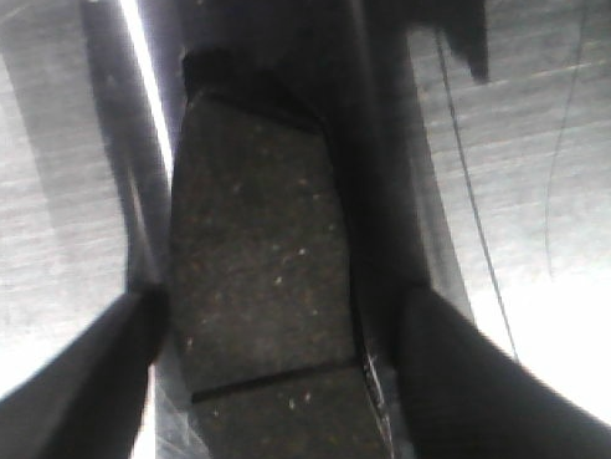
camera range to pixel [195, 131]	10.4 cm
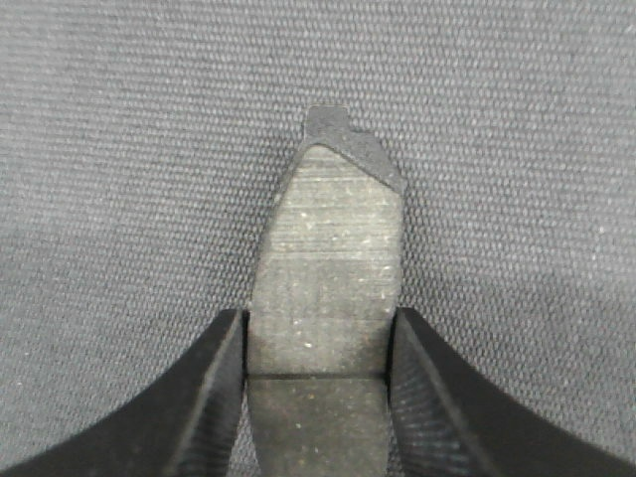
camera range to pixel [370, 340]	11.7 cm
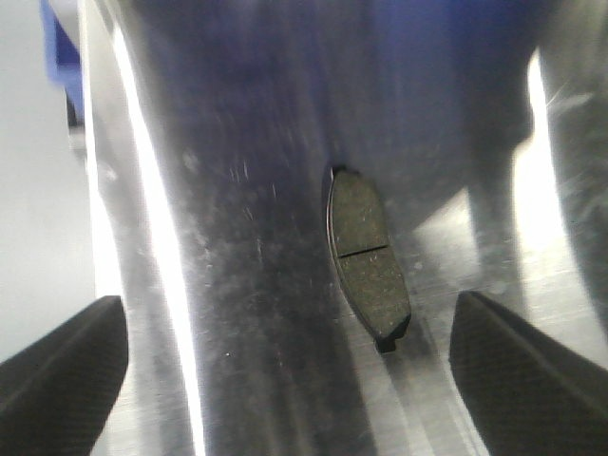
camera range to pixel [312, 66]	33.6 cm
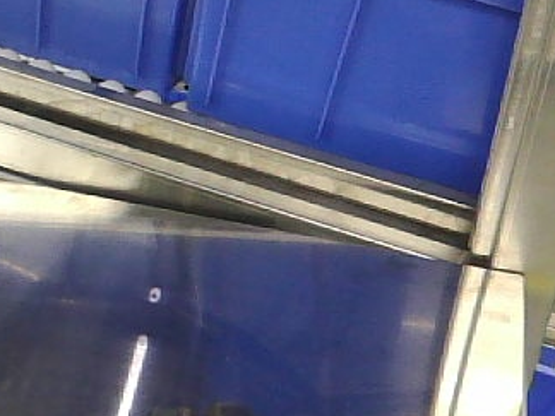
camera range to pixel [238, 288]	58.4 cm
